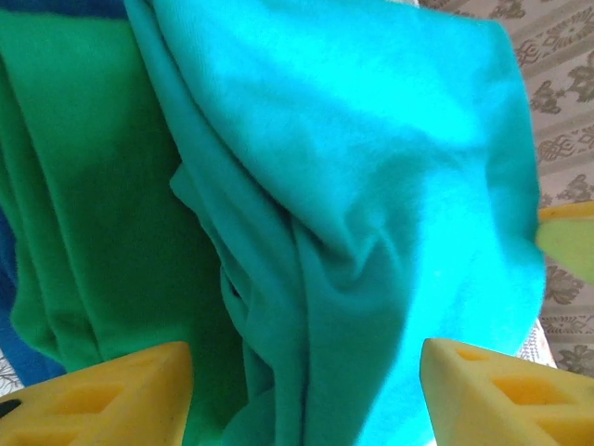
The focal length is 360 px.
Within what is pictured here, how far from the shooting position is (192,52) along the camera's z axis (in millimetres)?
97

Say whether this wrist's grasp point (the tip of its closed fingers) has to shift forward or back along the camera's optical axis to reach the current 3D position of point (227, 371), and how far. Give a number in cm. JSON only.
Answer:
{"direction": "forward", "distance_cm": 2.7}

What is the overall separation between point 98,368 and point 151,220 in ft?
0.153

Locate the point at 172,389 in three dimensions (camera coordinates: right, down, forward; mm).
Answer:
(-29, 37, 81)

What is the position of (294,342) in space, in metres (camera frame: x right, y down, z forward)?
(-0.002, 0.034, 0.104)

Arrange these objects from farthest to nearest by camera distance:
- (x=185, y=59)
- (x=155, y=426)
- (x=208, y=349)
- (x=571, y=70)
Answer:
(x=571, y=70)
(x=208, y=349)
(x=185, y=59)
(x=155, y=426)

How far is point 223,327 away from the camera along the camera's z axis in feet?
0.396

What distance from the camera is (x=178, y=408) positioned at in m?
0.085

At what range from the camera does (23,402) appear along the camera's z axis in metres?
0.064

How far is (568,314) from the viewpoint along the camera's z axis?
1.843 feet

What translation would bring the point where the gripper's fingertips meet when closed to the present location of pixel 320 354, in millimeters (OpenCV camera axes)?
(4, 3, 10)

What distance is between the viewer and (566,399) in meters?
0.063

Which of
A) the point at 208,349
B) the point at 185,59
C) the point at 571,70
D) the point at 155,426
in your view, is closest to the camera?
the point at 155,426

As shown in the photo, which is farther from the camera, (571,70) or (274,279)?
(571,70)

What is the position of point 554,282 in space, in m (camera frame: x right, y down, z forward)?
(0.399, 0.093, 0.561)

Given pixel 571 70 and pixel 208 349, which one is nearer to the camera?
pixel 208 349

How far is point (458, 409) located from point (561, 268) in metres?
0.604

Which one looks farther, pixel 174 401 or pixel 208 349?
pixel 208 349

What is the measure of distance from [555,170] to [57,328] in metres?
0.608

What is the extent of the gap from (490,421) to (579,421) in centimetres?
1.3

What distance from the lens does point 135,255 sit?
109 millimetres

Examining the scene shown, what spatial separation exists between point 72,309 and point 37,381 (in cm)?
3.8

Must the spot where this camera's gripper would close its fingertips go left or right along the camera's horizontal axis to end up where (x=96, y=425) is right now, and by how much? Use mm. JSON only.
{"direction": "left", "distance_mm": 35}

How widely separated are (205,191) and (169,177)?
1.6 cm

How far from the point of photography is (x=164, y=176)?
111 mm

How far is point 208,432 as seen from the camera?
4.74 inches

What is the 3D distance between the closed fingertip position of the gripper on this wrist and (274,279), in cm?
2.3
